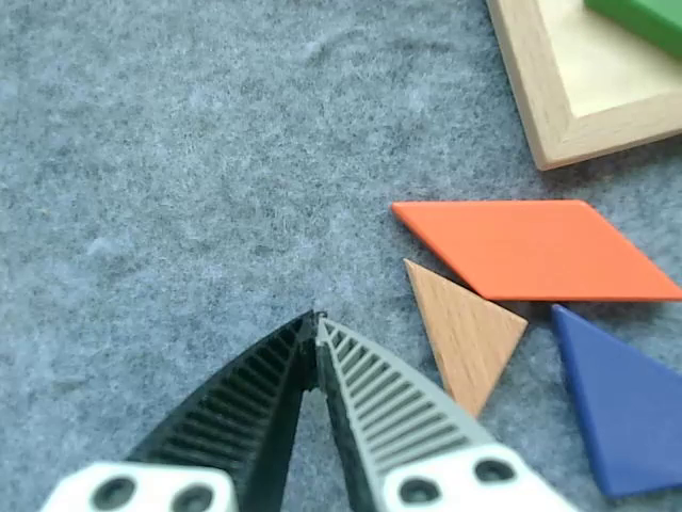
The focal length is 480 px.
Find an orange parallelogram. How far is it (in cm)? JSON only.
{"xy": [515, 250], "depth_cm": 12.0}
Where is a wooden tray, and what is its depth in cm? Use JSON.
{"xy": [598, 91], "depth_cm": 12.6}
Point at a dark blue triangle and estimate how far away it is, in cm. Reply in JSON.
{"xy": [629, 397], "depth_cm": 11.4}
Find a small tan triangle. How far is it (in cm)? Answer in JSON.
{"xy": [474, 335], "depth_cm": 12.0}
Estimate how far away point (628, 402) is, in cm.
11.4
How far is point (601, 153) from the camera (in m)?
0.120
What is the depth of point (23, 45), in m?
0.152
